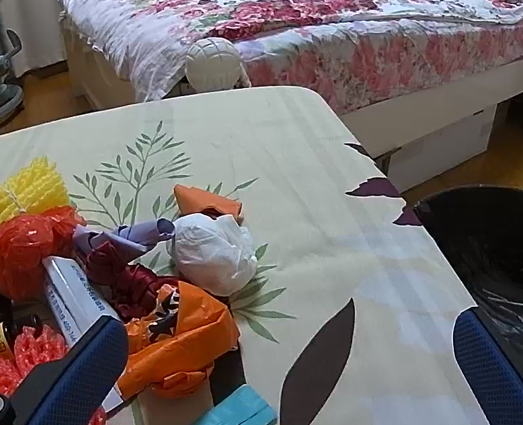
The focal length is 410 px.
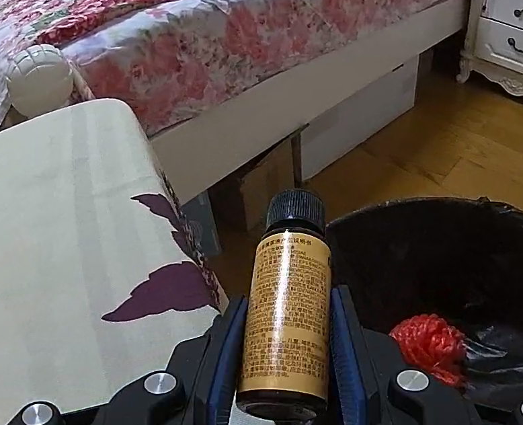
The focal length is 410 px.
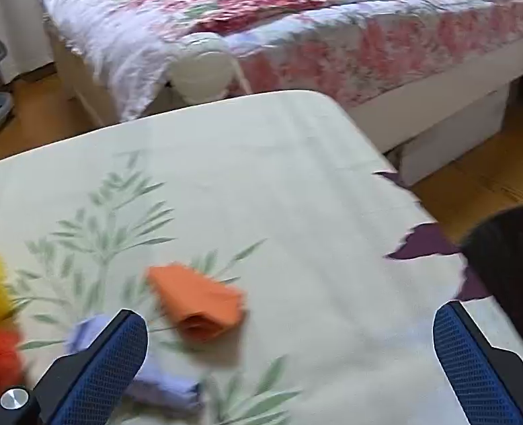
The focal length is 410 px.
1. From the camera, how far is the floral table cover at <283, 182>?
About 11.1 inches
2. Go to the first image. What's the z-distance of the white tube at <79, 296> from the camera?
About 8.2 inches
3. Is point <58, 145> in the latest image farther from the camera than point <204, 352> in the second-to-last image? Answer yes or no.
Yes
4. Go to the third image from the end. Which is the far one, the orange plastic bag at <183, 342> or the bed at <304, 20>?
The bed
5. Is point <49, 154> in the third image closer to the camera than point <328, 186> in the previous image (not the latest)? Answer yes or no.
Yes
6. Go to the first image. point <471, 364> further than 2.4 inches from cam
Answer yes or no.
Yes
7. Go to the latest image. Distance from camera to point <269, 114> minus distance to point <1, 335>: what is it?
About 7.5 inches
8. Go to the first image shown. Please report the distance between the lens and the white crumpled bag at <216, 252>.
About 8.6 inches
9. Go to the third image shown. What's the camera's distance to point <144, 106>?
About 23.7 inches
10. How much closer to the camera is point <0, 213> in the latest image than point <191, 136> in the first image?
4.1 inches
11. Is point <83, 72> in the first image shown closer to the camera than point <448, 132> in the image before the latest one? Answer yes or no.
No
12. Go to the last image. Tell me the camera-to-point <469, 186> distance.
About 47.8 inches
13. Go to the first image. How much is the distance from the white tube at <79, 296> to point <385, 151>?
About 40.0 inches
